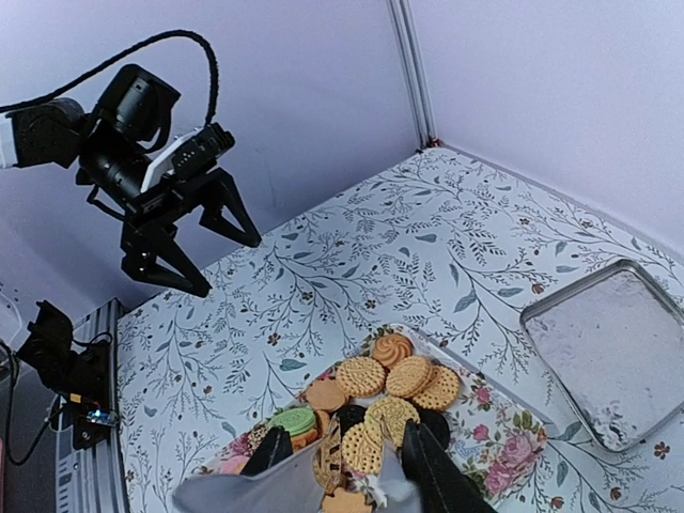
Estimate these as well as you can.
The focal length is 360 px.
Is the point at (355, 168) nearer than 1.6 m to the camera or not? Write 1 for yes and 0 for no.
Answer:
1
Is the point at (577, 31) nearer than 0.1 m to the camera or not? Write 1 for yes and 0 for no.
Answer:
0
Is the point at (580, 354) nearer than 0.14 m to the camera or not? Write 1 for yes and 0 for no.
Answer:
0
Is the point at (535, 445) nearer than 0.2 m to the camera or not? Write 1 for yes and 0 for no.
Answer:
0
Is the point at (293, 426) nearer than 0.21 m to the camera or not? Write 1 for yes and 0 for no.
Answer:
0
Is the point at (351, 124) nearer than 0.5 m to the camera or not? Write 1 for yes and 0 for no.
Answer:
0
